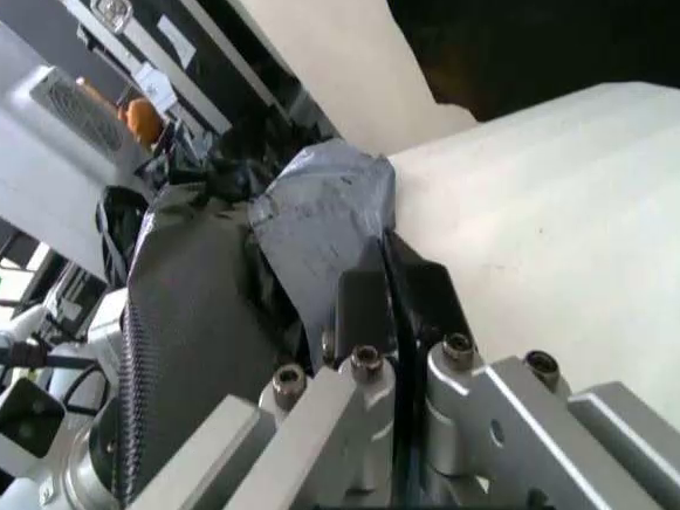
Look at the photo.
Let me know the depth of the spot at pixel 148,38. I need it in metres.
1.010 metres.
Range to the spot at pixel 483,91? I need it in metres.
0.432 metres.
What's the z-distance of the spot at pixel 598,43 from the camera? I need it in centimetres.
31.4 centimetres.
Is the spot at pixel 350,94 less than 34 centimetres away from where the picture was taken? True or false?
False.
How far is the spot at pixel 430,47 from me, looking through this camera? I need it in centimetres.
42.8 centimetres.
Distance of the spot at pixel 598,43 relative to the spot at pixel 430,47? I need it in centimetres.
16.8 centimetres.
